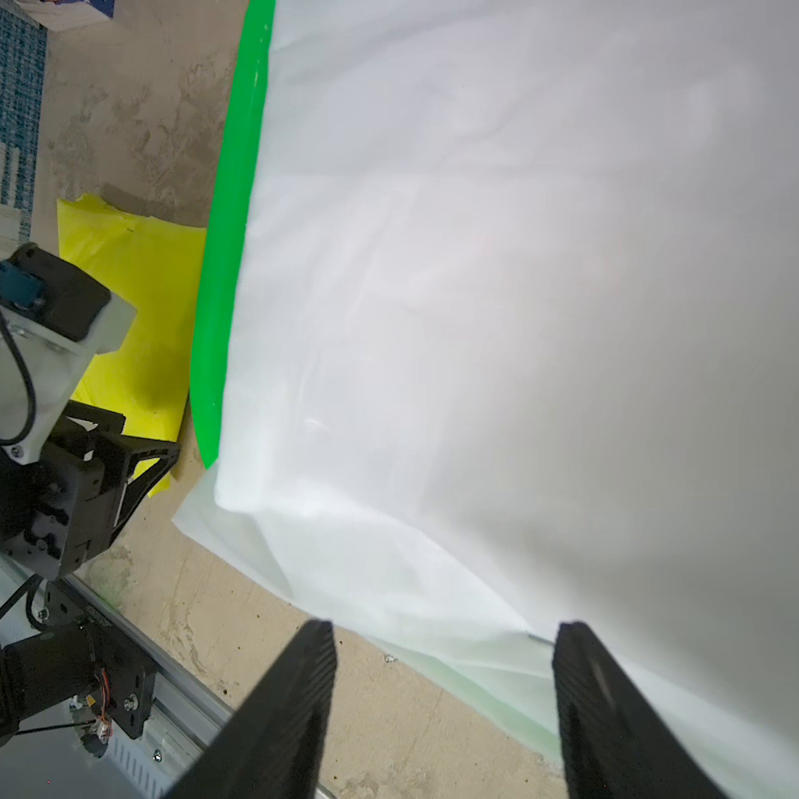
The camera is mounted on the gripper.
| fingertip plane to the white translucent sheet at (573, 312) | 45 millimeters. |
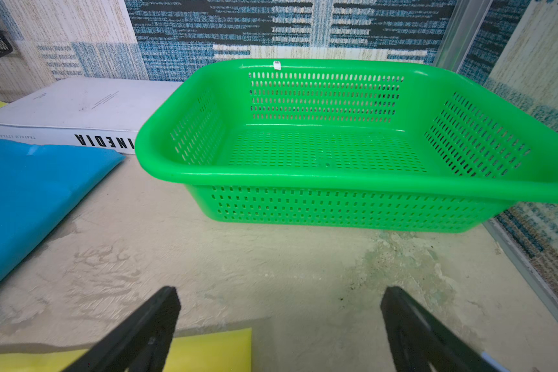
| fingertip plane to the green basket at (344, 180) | 77 millimeters. |
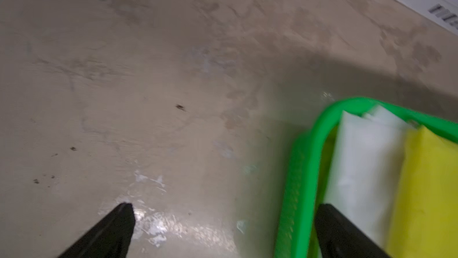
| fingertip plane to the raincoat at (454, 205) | 54 millimeters. |
